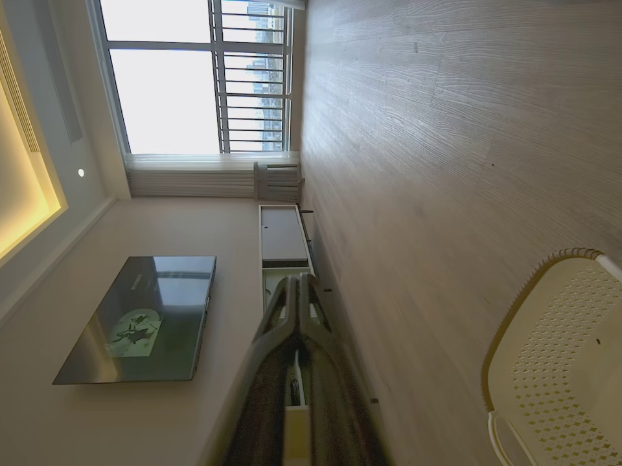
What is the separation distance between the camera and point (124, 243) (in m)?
3.052

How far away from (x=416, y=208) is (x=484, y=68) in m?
0.437

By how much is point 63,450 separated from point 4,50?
10.206ft

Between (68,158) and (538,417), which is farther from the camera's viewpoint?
(68,158)

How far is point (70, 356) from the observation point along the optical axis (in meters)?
1.800

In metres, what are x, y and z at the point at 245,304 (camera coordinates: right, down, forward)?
(-0.485, 0.526, 2.330)

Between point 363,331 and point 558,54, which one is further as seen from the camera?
point 363,331

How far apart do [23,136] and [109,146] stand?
1014mm

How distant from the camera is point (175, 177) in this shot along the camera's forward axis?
12.614 feet

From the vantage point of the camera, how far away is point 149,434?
153.7 cm

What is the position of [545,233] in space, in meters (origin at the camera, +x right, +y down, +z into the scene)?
(0.401, 0.002, 0.559)

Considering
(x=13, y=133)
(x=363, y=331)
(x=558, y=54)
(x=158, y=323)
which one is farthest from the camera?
(x=13, y=133)

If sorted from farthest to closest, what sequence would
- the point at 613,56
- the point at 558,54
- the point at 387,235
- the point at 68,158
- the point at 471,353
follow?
the point at 68,158 > the point at 387,235 > the point at 471,353 > the point at 558,54 > the point at 613,56

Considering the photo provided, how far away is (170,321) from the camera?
207.0cm

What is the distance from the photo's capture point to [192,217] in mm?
3487

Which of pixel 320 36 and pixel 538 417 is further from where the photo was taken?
pixel 320 36

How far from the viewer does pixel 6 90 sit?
8.406ft

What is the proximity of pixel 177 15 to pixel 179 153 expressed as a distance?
62.34 inches

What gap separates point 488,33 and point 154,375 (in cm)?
203.5

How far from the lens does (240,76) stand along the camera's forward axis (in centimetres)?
371.5

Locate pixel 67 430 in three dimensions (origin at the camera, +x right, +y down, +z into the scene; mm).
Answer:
(-1250, 1021, 1537)

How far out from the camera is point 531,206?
0.586 meters

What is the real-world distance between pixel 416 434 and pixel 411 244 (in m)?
0.630
